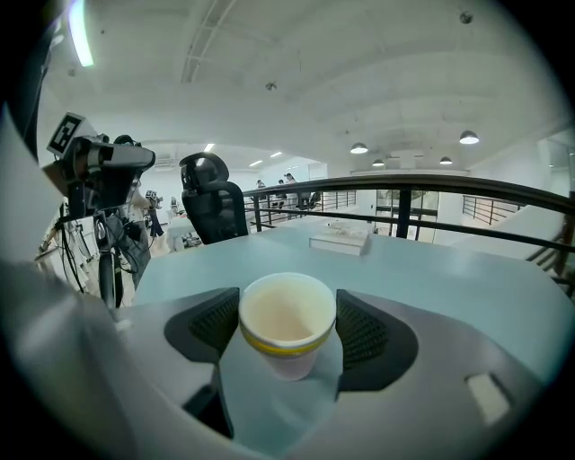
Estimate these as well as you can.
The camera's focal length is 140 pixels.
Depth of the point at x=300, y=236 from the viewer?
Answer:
Depth: 594 mm.
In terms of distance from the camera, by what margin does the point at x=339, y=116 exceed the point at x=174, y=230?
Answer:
The point at x=339, y=116 sits 2671 mm further back.
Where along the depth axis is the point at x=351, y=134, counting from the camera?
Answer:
Roughly 4555 mm.
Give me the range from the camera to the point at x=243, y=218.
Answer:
About 607 mm from the camera.
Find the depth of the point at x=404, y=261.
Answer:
Close to 307 mm.
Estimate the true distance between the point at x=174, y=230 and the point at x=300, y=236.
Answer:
About 1107 mm.
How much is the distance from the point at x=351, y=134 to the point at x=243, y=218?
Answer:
Close to 5998 mm.
